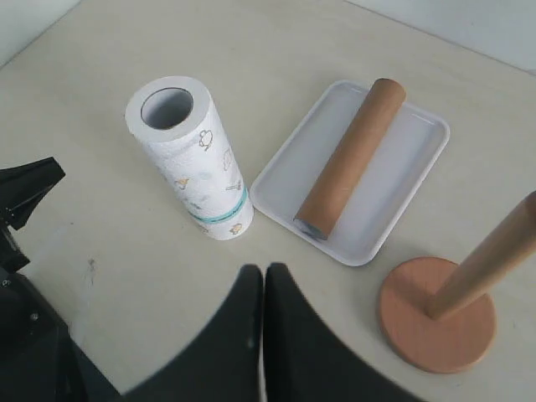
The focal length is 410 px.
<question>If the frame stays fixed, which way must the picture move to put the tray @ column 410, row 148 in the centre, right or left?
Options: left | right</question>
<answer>left</answer>
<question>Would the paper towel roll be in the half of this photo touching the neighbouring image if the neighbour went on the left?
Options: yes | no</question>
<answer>yes</answer>
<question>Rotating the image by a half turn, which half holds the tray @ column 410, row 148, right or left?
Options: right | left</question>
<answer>left</answer>
